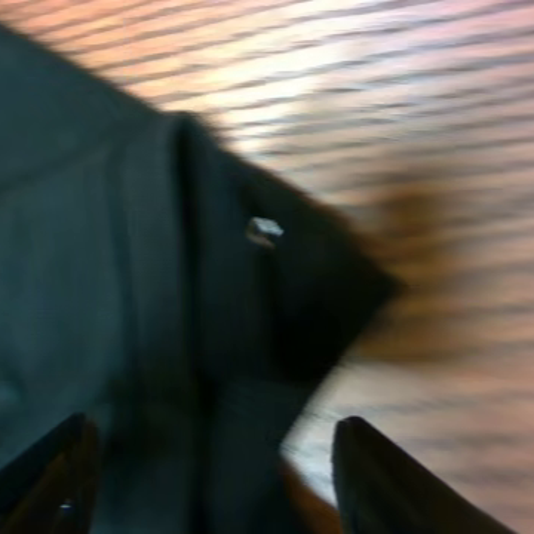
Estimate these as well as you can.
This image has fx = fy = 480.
[request] Along the gripper's forward direction, how far do the fingertips have left to the cloth at column 12, row 276 (centimetres)?
[reply] about 4.8cm
[request] Vertically, in the tool's frame, how far is it from the tool tip's line to the cloth at column 12, row 276 (centimetres)?
[reply] up: 1.2cm
[request] Is the cloth at column 12, row 276 to the gripper's left or to its right?
[reply] left
